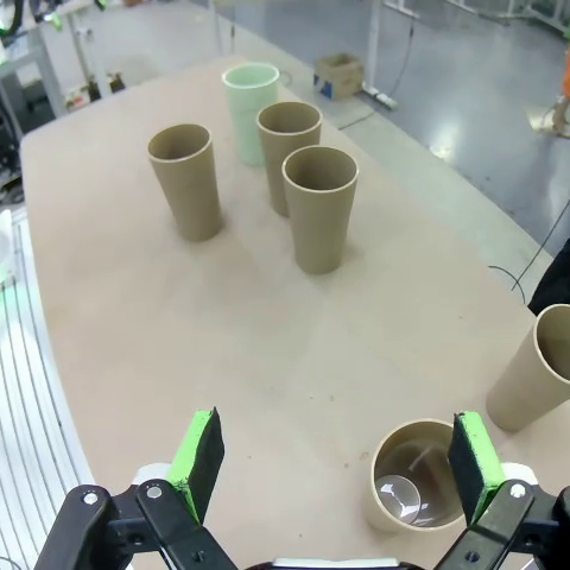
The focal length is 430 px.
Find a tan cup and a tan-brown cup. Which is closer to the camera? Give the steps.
Tan cup: at (321, 175), depth ≈ 53.4 cm
Tan-brown cup: at (561, 359), depth ≈ 41.4 cm
Compare the depths: 41.4 < 53.4
Closer: tan-brown cup
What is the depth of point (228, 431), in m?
0.471
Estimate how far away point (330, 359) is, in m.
0.523
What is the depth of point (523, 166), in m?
2.166
